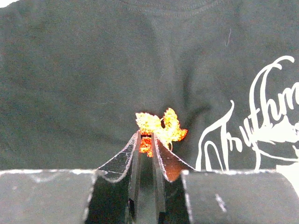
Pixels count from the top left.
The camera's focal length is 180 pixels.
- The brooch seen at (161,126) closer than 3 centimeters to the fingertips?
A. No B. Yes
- B
